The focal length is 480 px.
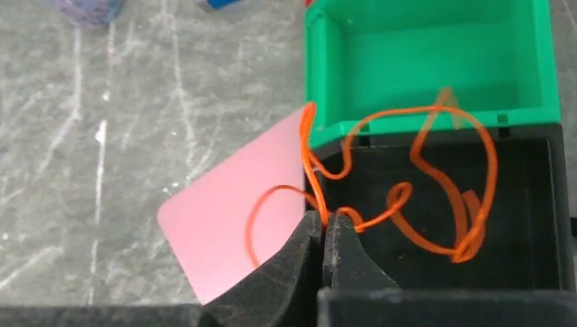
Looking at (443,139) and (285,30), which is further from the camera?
(285,30)

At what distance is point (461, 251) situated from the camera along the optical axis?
348mm

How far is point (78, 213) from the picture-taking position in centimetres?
47.2

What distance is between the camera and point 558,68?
0.357 m

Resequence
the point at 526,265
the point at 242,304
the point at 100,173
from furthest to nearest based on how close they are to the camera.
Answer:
the point at 100,173
the point at 526,265
the point at 242,304

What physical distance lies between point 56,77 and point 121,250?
0.194 metres

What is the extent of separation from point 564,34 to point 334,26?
18.7 cm

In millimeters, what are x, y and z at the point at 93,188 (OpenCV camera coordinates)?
(-181, 24, 472)

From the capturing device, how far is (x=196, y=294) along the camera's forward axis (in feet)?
1.366

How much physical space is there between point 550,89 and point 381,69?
5.90 inches

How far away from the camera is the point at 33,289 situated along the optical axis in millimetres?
472

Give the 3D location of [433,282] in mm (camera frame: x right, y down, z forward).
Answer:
(111, 91, 356)

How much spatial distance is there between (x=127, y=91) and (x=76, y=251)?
0.156 m

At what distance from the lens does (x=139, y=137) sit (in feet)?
1.532

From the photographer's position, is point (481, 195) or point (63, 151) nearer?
point (481, 195)

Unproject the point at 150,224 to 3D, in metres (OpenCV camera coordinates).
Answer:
(-0.122, 0.054, 0.446)

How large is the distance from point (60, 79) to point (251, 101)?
210 mm

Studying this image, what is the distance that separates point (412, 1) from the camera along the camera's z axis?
0.356 meters

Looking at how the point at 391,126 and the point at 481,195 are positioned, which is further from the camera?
the point at 481,195

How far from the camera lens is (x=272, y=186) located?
0.413m

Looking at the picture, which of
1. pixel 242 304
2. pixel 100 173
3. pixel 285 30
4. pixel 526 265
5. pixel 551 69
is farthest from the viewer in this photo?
pixel 100 173

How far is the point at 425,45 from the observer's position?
0.393 metres

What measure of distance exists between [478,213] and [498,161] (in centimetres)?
4.3
